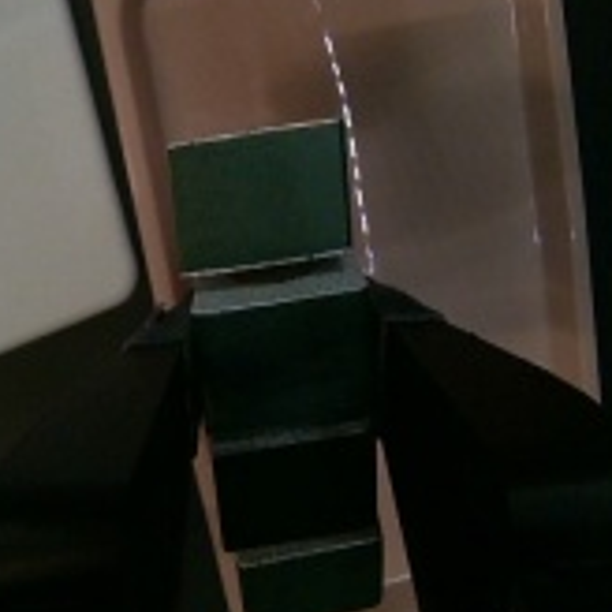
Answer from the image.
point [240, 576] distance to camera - 13.2 centimetres
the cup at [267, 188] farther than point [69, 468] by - not in view
